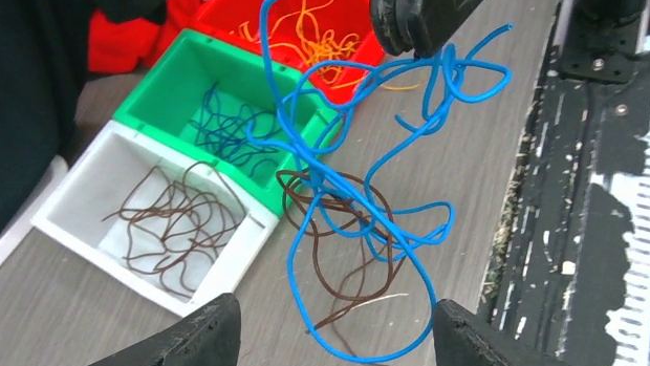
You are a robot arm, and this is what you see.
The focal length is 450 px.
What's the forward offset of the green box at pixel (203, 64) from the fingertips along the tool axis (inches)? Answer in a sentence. The remaining forward travel before the fingers are even with the green box at pixel (203, 64) is 14.8 in.
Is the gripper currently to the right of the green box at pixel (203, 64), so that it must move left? yep
